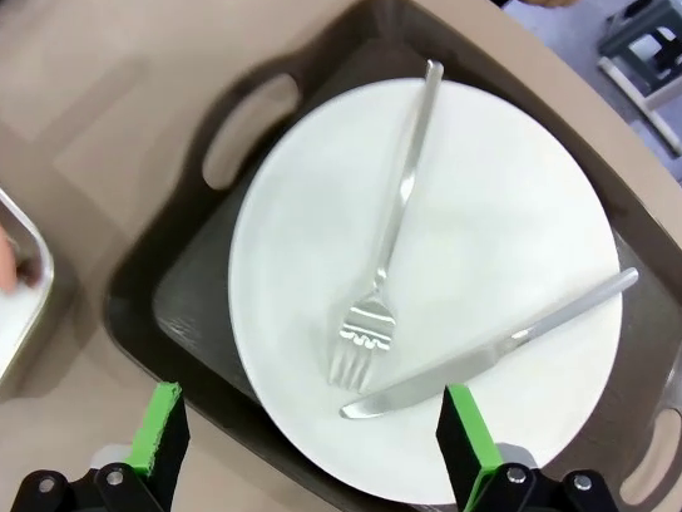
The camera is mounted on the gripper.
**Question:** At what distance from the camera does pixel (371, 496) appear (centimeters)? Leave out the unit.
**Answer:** 24.6

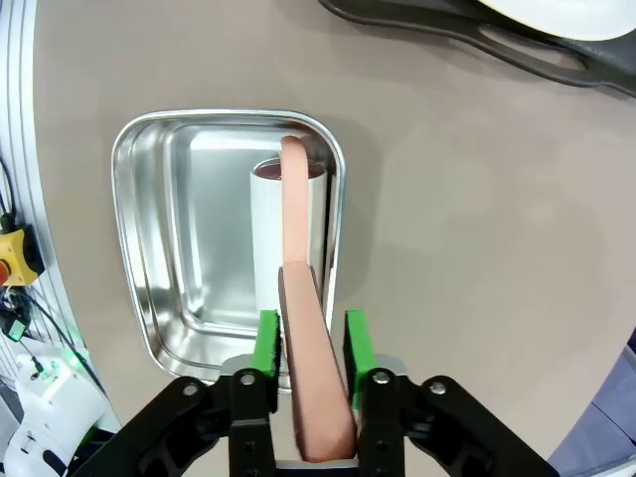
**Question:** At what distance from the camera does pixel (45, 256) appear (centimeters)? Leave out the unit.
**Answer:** 43.7

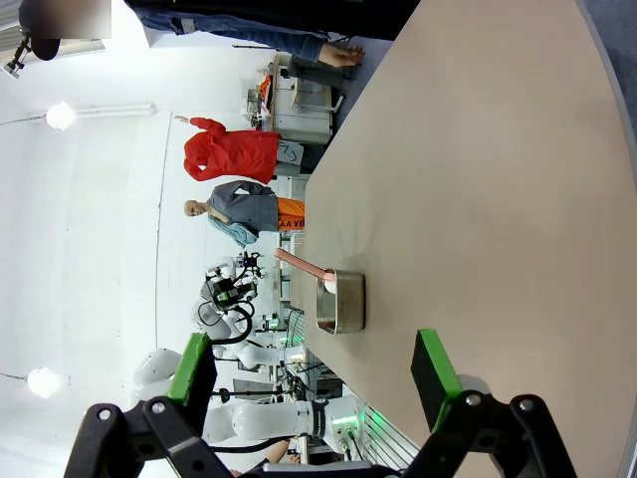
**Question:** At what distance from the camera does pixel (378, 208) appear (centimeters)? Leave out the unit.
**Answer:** 59.3

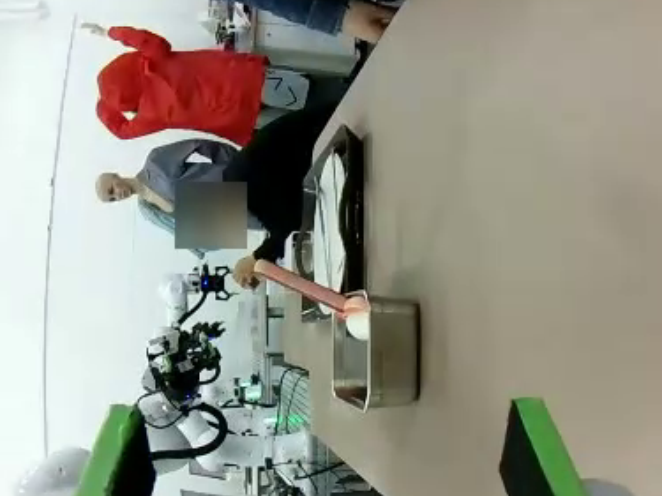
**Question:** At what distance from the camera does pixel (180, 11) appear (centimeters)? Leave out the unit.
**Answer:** 472.7

